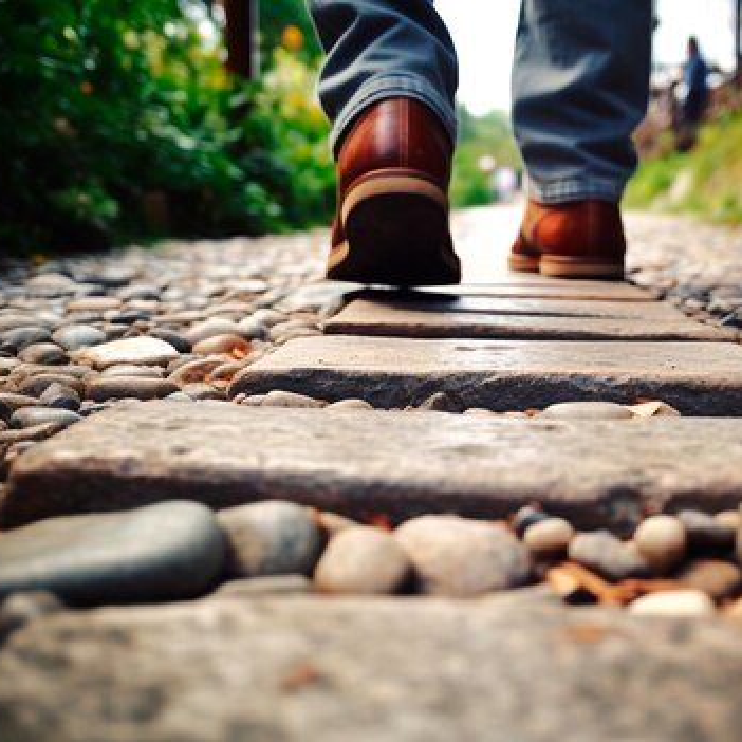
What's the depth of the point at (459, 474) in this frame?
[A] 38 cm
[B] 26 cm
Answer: [A]
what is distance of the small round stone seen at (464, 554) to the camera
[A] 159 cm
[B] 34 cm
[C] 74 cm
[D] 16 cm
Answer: [B]
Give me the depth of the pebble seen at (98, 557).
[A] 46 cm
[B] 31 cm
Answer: [B]
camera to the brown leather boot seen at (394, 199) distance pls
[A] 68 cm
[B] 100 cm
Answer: [A]
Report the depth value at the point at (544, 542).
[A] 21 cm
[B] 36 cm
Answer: [B]
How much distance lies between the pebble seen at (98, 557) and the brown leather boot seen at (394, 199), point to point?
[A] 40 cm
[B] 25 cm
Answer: [A]
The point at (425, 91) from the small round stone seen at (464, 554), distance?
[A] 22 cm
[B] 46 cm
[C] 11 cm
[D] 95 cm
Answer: [B]
